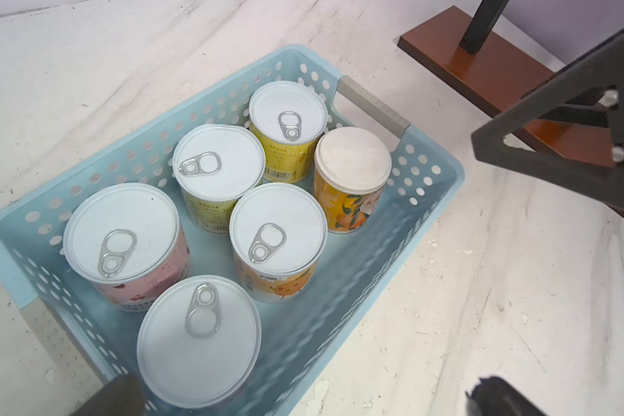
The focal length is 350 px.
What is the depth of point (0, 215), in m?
0.216
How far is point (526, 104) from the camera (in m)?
0.158
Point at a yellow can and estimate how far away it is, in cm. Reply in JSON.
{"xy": [219, 155], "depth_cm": 29.1}
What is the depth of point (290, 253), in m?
0.258
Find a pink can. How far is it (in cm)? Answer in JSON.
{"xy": [127, 251], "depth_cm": 23.9}
